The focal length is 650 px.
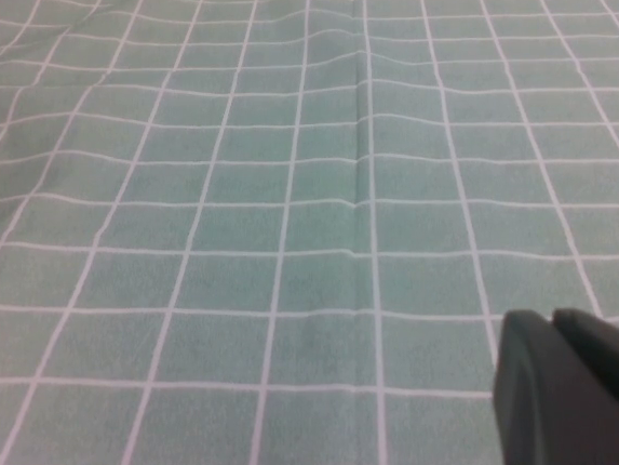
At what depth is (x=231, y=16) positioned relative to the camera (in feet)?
1.776

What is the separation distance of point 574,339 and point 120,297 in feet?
0.810

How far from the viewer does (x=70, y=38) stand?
0.514 m

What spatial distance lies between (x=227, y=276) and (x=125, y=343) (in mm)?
57

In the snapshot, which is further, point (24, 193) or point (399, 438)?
point (24, 193)

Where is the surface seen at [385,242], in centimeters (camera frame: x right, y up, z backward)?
(3.8, -0.5, -32.7)

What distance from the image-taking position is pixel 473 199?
350mm

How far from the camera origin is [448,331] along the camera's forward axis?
0.283 metres

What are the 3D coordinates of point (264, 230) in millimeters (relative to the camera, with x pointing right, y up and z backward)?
(-24, 1, -338)

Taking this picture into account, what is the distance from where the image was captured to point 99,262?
0.324 m

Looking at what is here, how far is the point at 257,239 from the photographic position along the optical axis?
1.092 feet

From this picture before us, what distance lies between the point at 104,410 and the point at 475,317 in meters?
0.161

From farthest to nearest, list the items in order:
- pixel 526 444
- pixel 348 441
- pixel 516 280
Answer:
pixel 516 280 → pixel 348 441 → pixel 526 444

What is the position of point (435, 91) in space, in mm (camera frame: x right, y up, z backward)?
(83, 93, -435)

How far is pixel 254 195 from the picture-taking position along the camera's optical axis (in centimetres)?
36.1

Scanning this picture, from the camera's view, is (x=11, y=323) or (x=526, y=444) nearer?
(x=526, y=444)

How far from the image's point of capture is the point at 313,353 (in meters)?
0.277

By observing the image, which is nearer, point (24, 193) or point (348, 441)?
point (348, 441)

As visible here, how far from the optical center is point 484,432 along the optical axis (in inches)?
9.72

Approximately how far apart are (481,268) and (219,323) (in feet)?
0.411

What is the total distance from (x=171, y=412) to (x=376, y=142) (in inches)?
8.17

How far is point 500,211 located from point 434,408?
0.421ft

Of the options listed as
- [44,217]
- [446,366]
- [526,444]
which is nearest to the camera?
[526,444]
